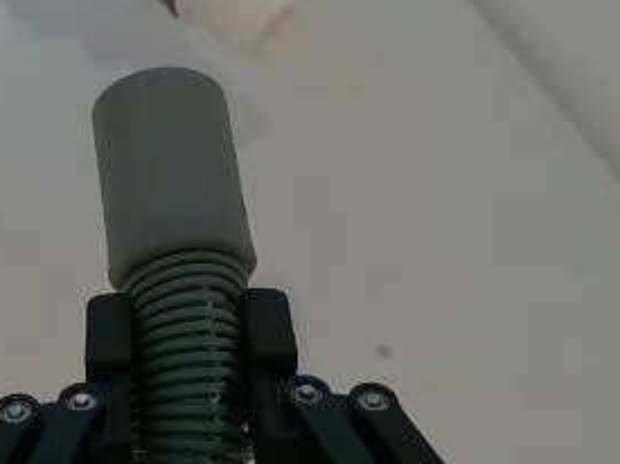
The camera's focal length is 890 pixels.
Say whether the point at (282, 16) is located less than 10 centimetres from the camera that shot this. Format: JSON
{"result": false}
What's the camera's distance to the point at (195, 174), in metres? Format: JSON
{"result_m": 0.172}
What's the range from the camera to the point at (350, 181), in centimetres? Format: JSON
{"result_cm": 34.8}
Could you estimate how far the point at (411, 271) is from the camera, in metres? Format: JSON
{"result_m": 0.332}
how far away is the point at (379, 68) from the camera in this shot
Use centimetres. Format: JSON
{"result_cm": 38.8}
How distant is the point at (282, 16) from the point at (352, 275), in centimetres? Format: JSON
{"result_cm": 12.2}
